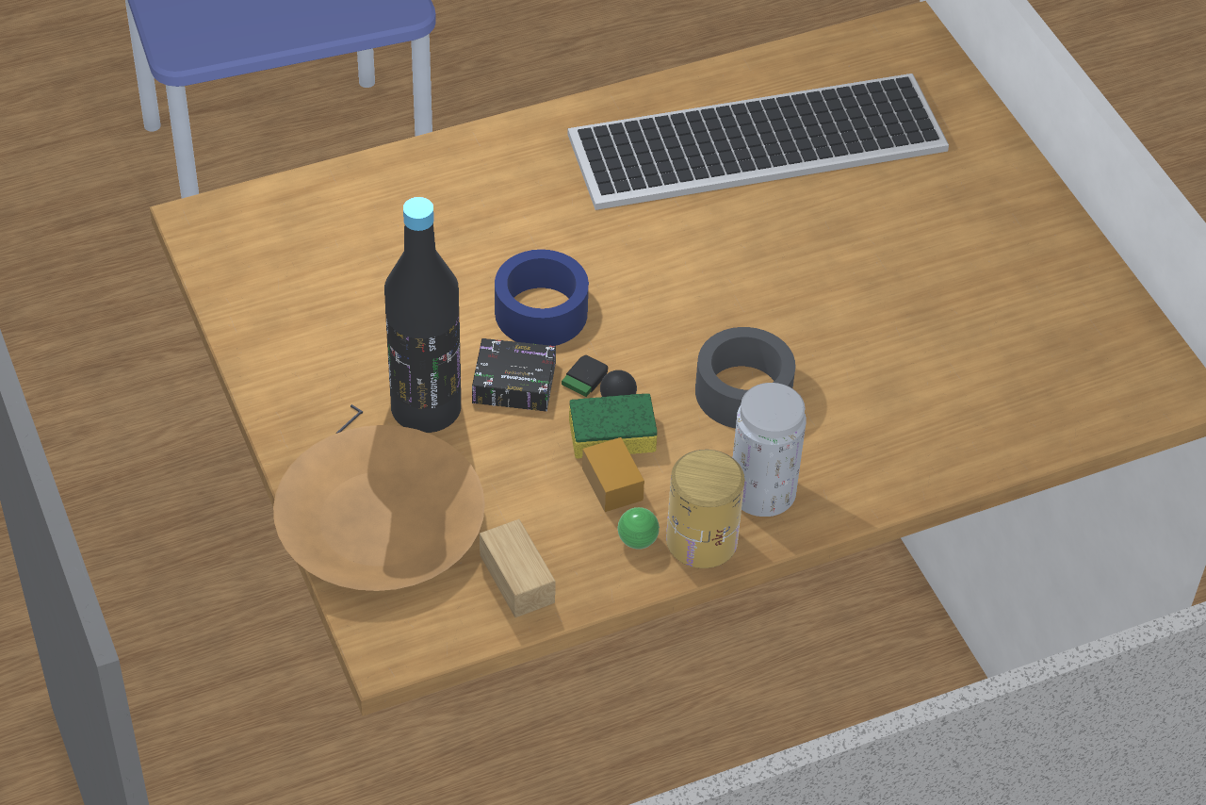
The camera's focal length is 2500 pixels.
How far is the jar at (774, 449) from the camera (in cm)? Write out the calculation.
Real span ≈ 6.8 cm
Edge pixels: (734, 445), (801, 453)
Span in pixels = sqrt((801 - 734)^2 + (453 - 445)^2) = 67 px
Distance from the camera = focal length * real span / span in pixels = 2500 * 6.8 / 67 = 253.7 cm
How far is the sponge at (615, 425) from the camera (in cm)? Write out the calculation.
Real span ≈ 9.0 cm
Edge pixels: (571, 429), (655, 422)
Span in pixels = sqrt((655 - 571)^2 + (429 - 422)^2) = 84 px
Distance from the camera = focal length * real span / span in pixels = 2500 * 9.0 / 84 = 267.9 cm
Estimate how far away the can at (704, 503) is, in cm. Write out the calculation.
Real span ≈ 12.5 cm
Edge pixels: (700, 568), (709, 449)
Span in pixels = sqrt((709 - 700)^2 + (568 - 449)^2) = 119 px
Distance from the camera = focal length * real span / span in pixels = 2500 * 12.5 / 119 = 262.6 cm
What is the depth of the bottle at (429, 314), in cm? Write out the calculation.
Real span ≈ 7.5 cm
Edge pixels: (385, 316), (458, 313)
Span in pixels = sqrt((458 - 385)^2 + (316 - 313)^2) = 73 px
Distance from the camera = focal length * real span / span in pixels = 2500 * 7.5 / 73 = 256.8 cm
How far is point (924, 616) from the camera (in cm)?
365.6
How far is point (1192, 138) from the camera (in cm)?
433.8
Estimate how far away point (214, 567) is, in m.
3.68
